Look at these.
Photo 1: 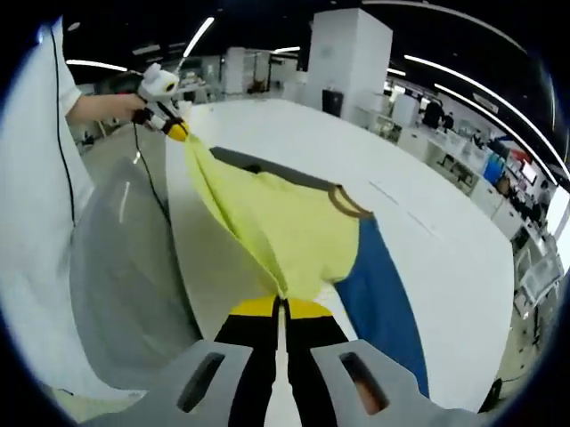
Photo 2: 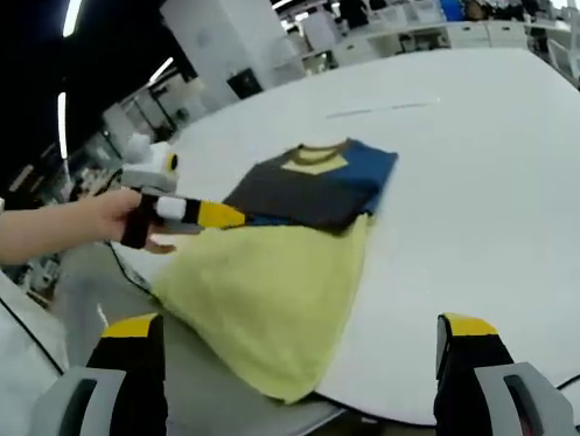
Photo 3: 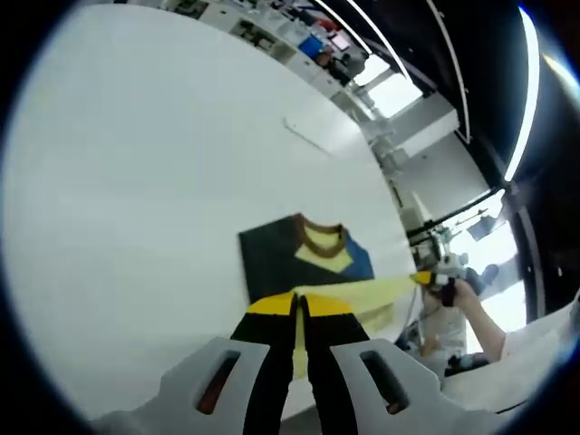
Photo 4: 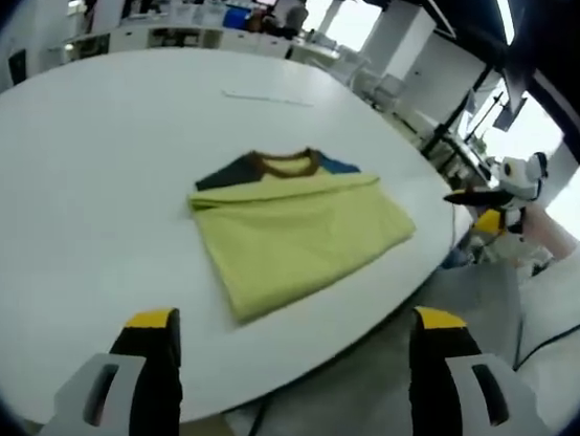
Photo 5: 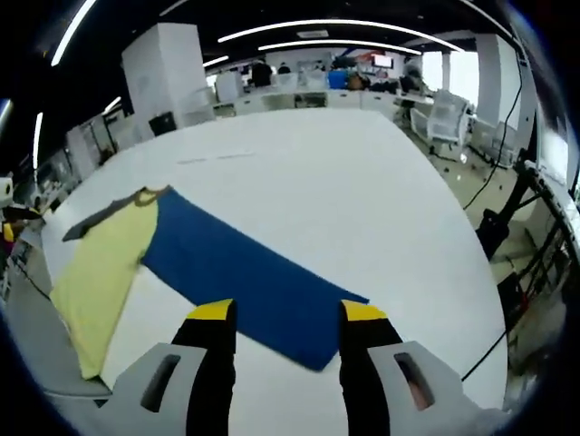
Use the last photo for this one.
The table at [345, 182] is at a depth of 33.0 cm.
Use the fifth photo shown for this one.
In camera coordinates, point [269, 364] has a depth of 13.4 cm.
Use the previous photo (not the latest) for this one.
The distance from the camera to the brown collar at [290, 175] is 35.9 cm.
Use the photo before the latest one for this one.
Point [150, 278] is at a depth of 18.8 cm.
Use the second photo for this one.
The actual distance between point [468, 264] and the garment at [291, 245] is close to 22.7 cm.
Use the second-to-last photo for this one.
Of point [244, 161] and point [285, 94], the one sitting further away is point [285, 94].
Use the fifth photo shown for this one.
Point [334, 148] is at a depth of 45.0 cm.
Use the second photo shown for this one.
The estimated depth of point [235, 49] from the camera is 248.2 cm.
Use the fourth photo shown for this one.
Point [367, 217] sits 36.7 cm from the camera.
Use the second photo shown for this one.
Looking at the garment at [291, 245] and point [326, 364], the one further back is the garment at [291, 245].
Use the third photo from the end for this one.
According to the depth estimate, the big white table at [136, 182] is 15.9 cm from the camera.
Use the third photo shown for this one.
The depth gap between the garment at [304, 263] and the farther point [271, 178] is 4.3 cm.
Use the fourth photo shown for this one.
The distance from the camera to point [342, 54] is 209.9 cm.
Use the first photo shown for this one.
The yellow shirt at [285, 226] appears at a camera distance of 38.1 cm.
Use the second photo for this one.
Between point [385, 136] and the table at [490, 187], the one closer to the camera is the table at [490, 187].
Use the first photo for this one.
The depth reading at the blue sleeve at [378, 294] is 27.4 cm.
